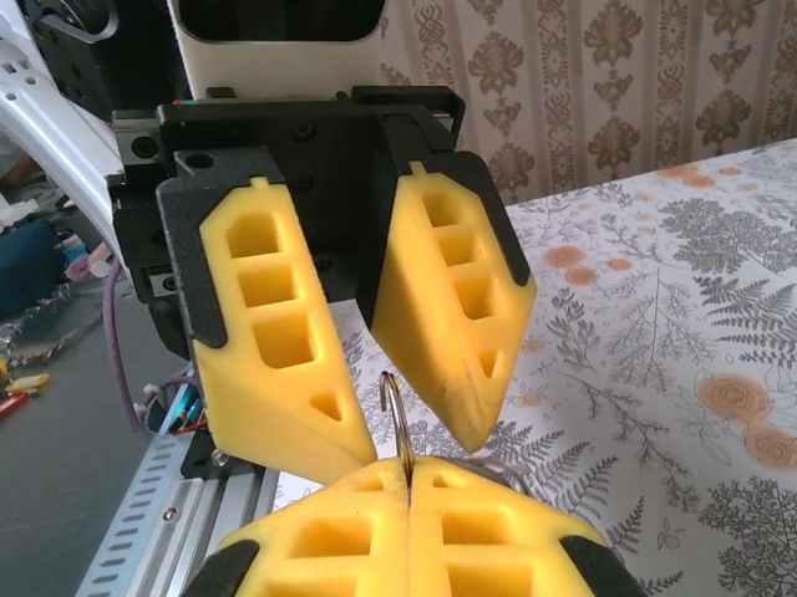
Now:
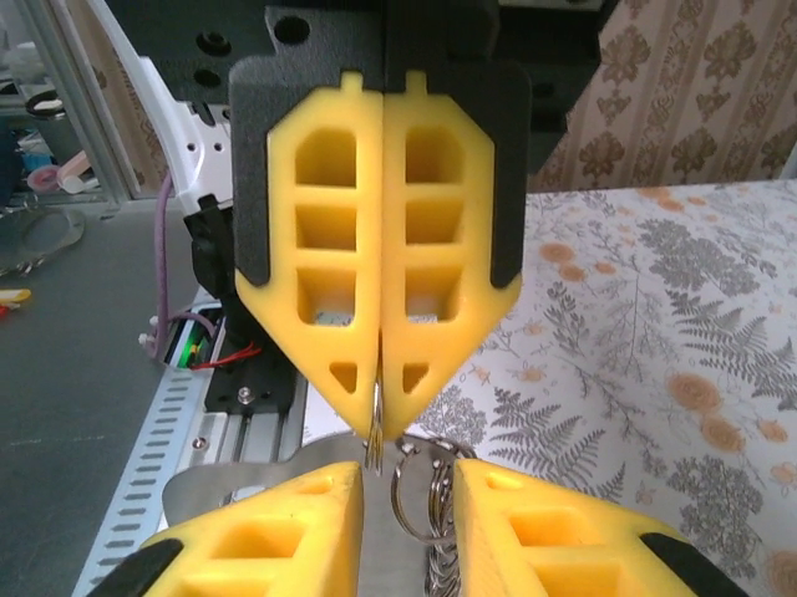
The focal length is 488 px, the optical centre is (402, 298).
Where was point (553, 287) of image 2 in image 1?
[558, 295]
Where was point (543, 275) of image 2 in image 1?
[547, 283]
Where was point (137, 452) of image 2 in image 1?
[113, 529]
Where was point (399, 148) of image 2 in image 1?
moved
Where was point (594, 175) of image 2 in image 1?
[611, 167]
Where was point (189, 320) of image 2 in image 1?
[183, 383]
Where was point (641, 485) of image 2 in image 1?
[665, 524]
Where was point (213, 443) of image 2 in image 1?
[185, 512]
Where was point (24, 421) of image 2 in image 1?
[18, 505]
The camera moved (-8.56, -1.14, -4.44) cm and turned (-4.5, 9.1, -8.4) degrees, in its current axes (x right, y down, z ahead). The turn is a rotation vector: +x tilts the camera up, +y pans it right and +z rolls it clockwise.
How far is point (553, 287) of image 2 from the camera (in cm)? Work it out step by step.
Match in image 1: (558, 295)
Lens distortion: small
Without the rotation = (558, 295) rotated by (4.5, -9.1, 8.4) degrees = (478, 274)
Parallax in x = 478 − 553 = -75 px
Pixels from centre = 478 − 402 = 76 px
Depth = (focal length × move right − pixels from centre × move ahead) ÷ parallax = (488 × (-8.56) − 76 × (-4.44)) ÷ (-75) = (-4177.28 − (-337.44)) ÷ (-75) = -3839.84 ÷ (-75) = 51.2 cm
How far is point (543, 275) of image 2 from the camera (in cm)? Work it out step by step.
Match in image 1: (547, 283)
Lens distortion: small
Without the rotation = (547, 283) rotated by (4.5, -9.1, 8.4) degrees = (470, 261)
Parallax in x = 470 − 543 = -73 px
Pixels from centre = 470 − 402 = 68 px
Depth = (focal length × move right − pixels from centre × move ahead) ÷ parallax = (488 × (-8.56) − 68 × (-4.44)) ÷ (-73) = (-4177.28 − (-301.92)) ÷ (-73) = -3875.36 ÷ (-73) = 53.1 cm
